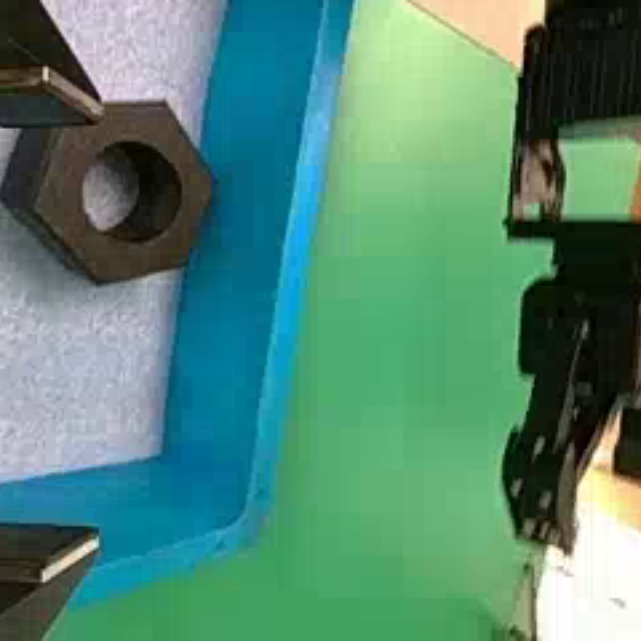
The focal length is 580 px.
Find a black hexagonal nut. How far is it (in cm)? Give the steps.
Location: (145, 247)
Opposite edges: (26, 223), (204, 166)
Size in pixels = √((204 - 26)² + (223 - 166)²) = 187 px
Physical size ≈ 9.6 cm
Depth = focal length × physical size / size in pixels = 580 × 9.6 / 187 = 29.8 cm
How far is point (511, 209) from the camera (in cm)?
28.6
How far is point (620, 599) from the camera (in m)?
1.612
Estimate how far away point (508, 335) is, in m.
0.716
